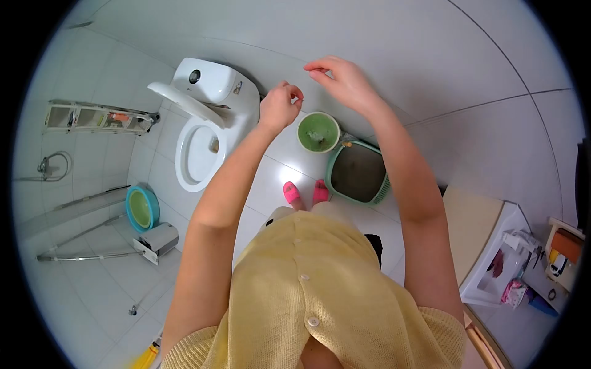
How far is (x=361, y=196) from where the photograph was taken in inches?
47.93

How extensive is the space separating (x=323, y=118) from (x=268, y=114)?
728 millimetres

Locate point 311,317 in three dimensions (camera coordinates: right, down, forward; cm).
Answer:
(1.2, 14.5, 17.3)

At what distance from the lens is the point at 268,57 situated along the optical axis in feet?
2.88

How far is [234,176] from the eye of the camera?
0.28 m

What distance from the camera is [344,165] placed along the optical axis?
1.25m

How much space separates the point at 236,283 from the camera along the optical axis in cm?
21.4

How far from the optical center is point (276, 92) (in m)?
0.33

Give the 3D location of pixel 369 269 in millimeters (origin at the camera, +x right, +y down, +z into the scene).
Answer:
(97, 118, 238)

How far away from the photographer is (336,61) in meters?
0.26

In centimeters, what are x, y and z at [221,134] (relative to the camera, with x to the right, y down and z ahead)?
(-43.2, -28.5, 94.4)

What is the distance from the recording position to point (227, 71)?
62.0cm

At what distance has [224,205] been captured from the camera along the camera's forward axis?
0.888ft
